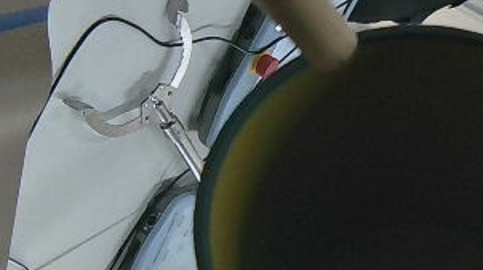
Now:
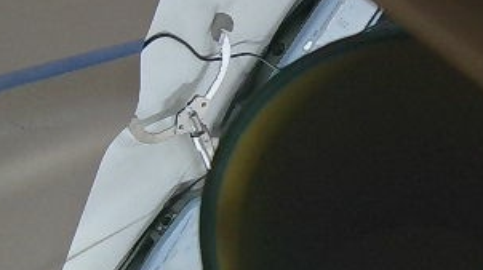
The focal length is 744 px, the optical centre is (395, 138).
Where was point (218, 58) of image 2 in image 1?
[179, 43]
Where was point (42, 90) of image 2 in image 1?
out of view
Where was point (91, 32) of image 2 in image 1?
out of view
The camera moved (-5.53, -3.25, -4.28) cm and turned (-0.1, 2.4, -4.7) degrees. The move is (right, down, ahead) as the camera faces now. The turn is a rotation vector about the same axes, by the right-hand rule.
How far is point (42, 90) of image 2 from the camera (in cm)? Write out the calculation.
In image 1: out of view, so can't triangulate
Depth: about 40.9 cm
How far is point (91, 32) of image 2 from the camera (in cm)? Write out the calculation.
In image 1: out of view, so can't triangulate
Depth: about 41.8 cm
